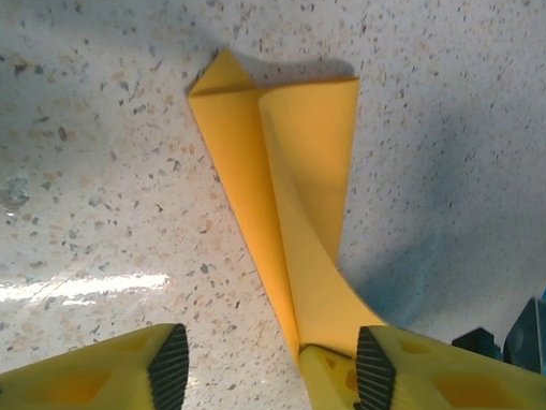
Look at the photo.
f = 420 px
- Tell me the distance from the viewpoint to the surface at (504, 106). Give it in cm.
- 28.0 cm
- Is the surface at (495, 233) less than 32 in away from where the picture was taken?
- Yes
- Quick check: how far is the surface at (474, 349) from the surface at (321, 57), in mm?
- 172 mm
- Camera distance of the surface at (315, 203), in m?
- 0.183 m
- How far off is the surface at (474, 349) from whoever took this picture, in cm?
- 22.3 cm
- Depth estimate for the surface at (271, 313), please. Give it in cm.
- 19.9 cm
